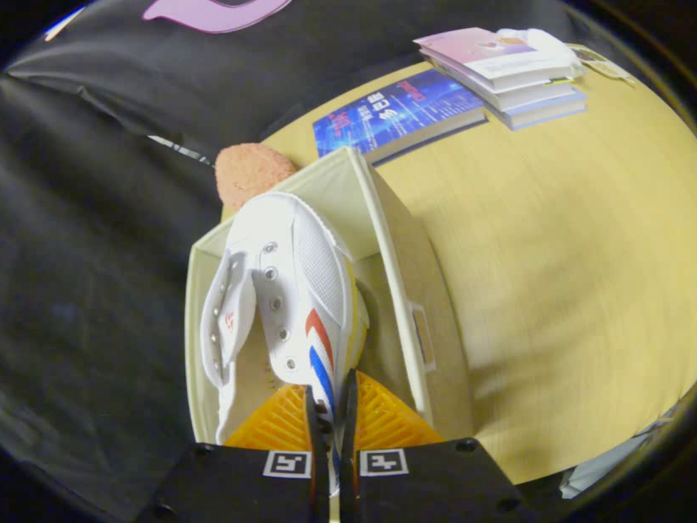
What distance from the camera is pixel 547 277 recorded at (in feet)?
0.742

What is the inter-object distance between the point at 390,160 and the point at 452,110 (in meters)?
0.128

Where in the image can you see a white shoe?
(284, 296)

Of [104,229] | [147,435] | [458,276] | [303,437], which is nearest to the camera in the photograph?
[303,437]

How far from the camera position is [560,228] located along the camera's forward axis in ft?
0.753

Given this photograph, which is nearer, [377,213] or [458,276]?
[377,213]

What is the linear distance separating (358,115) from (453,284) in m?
0.340

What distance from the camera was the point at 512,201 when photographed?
0.881ft

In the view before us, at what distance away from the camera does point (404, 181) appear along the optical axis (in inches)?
13.96

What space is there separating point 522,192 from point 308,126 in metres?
0.451

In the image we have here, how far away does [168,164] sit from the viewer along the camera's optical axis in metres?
0.602

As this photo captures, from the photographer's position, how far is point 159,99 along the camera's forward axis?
47.0cm

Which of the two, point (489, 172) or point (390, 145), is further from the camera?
point (390, 145)

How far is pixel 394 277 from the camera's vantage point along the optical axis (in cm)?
13.0

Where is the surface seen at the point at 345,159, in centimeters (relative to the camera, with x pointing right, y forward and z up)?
(-0.2, 18.3, 8.2)

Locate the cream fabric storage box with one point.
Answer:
(406,296)

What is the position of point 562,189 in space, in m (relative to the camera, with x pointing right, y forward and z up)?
(0.245, 0.235, 0.097)

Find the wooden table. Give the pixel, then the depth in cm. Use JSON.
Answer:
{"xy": [571, 296], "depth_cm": 20.6}

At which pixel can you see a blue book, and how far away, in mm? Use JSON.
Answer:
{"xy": [398, 114], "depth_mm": 353}

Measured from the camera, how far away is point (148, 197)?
53.9 centimetres

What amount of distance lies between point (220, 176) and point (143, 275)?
0.303 metres
